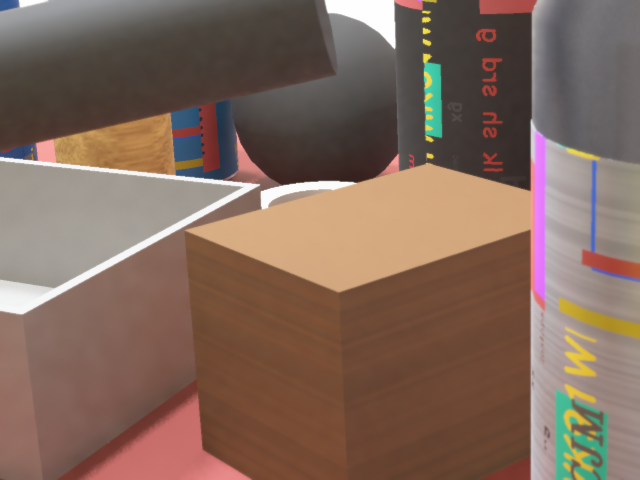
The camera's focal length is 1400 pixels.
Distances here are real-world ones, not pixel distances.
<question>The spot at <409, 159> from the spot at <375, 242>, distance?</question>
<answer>Just about 0.132m.</answer>
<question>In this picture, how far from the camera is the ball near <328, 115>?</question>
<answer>I'd estimate 0.483m.</answer>
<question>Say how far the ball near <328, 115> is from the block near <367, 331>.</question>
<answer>It comes to 0.214m.</answer>
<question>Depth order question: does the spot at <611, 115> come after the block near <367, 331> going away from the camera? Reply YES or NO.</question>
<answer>NO</answer>
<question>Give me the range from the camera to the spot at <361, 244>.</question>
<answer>0.298m.</answer>
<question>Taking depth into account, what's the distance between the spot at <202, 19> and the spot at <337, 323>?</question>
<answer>I get 0.081m.</answer>
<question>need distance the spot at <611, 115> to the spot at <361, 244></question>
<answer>Just about 0.115m.</answer>
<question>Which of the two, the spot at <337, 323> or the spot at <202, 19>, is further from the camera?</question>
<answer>The spot at <337, 323> is further away.</answer>
